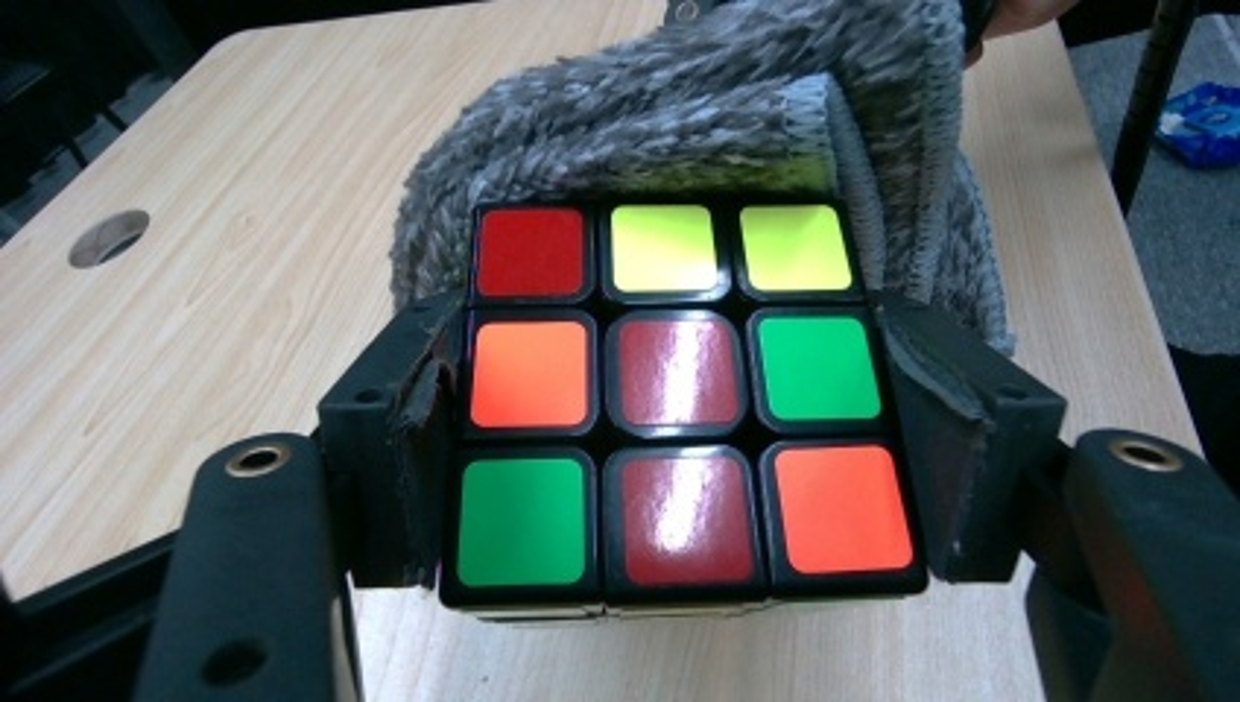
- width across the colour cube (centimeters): 6
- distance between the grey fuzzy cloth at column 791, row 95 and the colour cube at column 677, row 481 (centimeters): 7
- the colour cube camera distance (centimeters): 8
